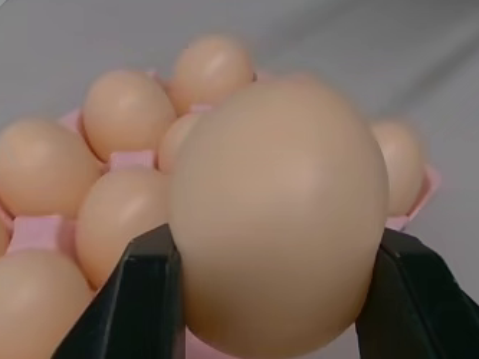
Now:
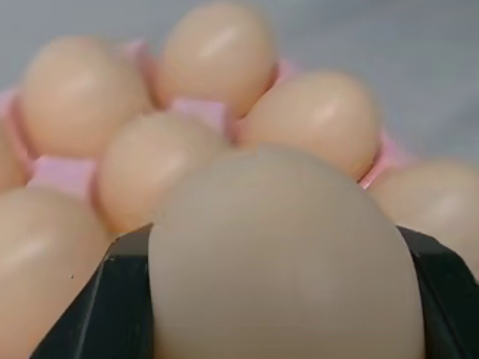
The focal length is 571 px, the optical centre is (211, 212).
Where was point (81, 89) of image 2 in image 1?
[130, 105]
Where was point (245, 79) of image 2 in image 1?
[237, 88]
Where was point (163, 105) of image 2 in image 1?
[182, 112]
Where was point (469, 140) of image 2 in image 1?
[395, 116]
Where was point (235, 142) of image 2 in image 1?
hidden
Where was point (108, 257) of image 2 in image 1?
on the gripper
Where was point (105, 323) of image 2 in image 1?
on the gripper
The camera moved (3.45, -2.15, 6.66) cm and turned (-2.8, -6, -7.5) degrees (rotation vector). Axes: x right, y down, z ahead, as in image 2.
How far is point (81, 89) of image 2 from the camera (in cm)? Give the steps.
Same point in image 1: (130, 105)
Lens distortion: small
Without the rotation = (130, 105) rotated by (2.8, 6, 7.5) degrees = (206, 71)
Disparity in x = 206 - 81 = 125 px
Pixels from centre = 206 - 211 = -5 px
Depth = (focal length * move right - pixels from centre * move ahead) / disparity = (571 * 3.45 - (-5) * 6.66) / 125 = (1969.95 - (-33.3)) / 125 = 2003.25 / 125 = 16.0 cm
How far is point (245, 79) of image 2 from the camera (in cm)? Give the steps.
Same point in image 1: (237, 88)
Lens distortion: small
Without the rotation = (237, 88) rotated by (2.8, 6, 7.5) degrees = (316, 65)
Disparity in x = 316 - 245 = 71 px
Pixels from centre = 316 - 211 = 105 px
Depth = (focal length * move right - pixels from centre * move ahead) / disparity = (571 * 3.45 - 105 * 6.66) / 71 = (1969.95 - 699.3) / 71 = 1270.65 / 71 = 17.9 cm
